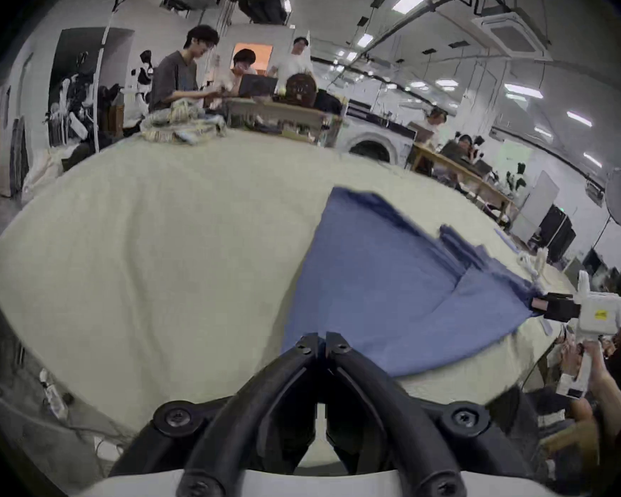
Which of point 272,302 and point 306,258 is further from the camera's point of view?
point 306,258

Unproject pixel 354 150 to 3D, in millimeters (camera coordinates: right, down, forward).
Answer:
(331, -738, 1389)

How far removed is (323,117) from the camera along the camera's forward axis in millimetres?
1256

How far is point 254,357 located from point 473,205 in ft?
4.831

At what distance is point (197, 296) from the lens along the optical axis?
0.651 ft

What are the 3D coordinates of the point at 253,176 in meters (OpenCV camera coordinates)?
(-0.137, -0.171, 0.454)

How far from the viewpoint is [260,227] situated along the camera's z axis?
31.2 cm

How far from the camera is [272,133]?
1707mm

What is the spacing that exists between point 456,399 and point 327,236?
306 millimetres

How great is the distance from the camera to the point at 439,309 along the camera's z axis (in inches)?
9.98

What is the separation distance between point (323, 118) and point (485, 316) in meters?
1.478

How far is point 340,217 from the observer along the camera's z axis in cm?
38.3

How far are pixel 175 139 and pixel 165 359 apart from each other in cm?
73.1

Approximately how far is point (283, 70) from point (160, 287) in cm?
307.3

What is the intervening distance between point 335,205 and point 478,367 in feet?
1.292

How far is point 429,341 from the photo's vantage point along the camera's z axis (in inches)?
8.16

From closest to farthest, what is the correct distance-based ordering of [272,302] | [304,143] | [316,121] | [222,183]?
[272,302], [222,183], [304,143], [316,121]

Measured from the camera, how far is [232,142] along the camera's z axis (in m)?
0.679

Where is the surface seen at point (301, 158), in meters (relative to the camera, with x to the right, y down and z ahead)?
(-0.034, -0.324, 0.682)

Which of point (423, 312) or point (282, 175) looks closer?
point (423, 312)

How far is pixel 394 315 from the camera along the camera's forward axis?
236 millimetres

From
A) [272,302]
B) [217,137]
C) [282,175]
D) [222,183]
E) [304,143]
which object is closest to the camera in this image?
[272,302]

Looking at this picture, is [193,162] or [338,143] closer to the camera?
[193,162]
